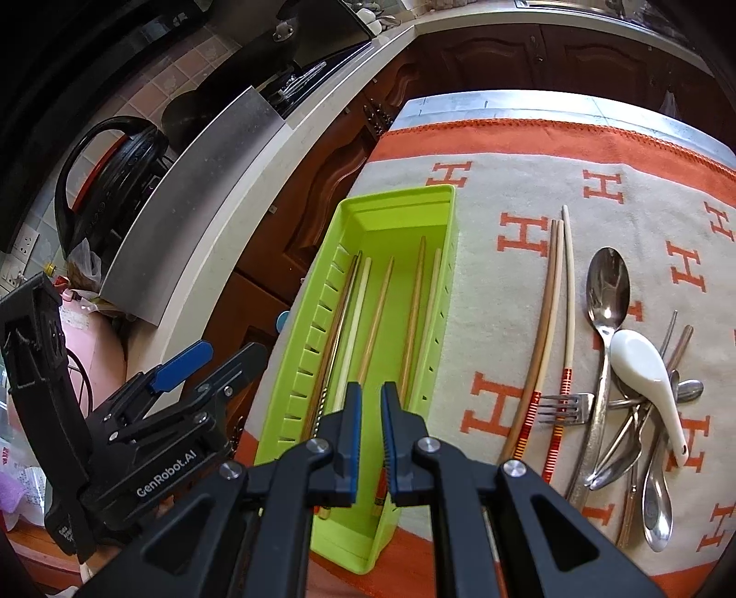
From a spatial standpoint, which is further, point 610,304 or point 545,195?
point 545,195

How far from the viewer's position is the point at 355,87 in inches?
14.36

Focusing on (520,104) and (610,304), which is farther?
(520,104)

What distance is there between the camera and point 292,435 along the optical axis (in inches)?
8.70

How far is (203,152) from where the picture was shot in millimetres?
265

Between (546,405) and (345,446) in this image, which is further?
(546,405)

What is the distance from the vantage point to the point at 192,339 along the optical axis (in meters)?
0.263

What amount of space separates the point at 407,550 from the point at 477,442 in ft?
0.324

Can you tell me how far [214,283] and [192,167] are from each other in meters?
0.155

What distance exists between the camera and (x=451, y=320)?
21.6 cm

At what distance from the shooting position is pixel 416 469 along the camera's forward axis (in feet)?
0.240

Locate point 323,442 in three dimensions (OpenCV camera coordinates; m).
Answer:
(-0.014, 0.039, 0.080)

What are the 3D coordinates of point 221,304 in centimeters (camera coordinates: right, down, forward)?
(-17.9, -1.5, 30.9)

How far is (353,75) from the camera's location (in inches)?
13.86

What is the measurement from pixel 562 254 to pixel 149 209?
16.41 inches

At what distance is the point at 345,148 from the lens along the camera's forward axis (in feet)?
1.378

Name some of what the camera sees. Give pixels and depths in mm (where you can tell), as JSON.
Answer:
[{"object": "white ceramic spoon", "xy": [644, 364]}, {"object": "fork", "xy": [564, 407], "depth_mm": 147}, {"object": "lime-green tray", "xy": [396, 196], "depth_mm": 239}, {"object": "large metal spoon", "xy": [607, 285], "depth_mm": 146}]

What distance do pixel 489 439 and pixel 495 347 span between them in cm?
6.7
